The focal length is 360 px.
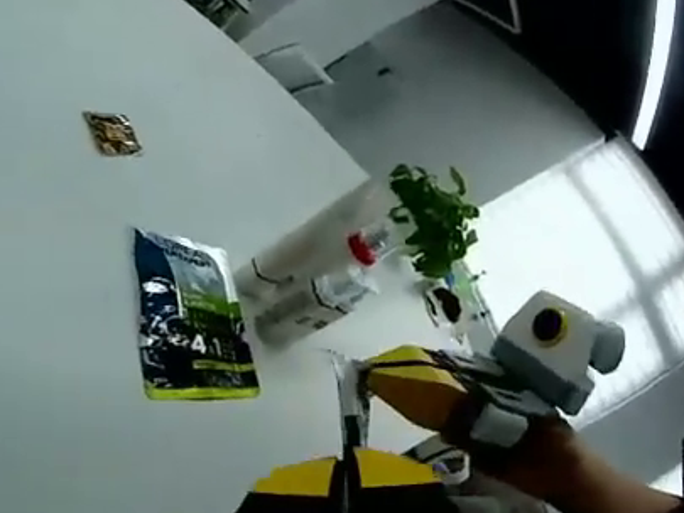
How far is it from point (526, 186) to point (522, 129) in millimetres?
544

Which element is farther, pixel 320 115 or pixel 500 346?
pixel 320 115

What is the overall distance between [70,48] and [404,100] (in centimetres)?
321.5

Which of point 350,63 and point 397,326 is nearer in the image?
point 397,326

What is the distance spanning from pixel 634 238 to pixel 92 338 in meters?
2.957

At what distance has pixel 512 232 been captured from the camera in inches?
96.91

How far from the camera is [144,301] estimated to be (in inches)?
9.76

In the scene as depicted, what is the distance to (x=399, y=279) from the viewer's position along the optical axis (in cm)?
111.1

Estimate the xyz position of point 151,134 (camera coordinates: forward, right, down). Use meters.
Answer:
(0.370, -0.228, -0.153)

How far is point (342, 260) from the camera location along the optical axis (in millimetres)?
376

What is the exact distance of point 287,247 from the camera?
348 millimetres

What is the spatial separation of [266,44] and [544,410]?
308.8cm

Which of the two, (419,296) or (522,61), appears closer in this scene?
(419,296)

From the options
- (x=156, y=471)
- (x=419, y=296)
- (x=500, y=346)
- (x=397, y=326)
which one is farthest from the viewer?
(x=419, y=296)

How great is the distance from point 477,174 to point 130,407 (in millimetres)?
2872

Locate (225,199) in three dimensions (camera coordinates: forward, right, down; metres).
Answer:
(0.450, -0.153, -0.076)

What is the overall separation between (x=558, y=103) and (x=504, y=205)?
1148 millimetres

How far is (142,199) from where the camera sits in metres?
0.308

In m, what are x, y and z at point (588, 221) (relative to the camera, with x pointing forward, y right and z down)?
(2.202, 1.842, -0.299)

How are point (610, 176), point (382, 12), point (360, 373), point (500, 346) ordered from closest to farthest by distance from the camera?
point (360, 373) → point (500, 346) → point (610, 176) → point (382, 12)

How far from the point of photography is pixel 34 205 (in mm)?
191

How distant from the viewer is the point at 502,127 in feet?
8.761

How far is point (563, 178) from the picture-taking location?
7.757 ft
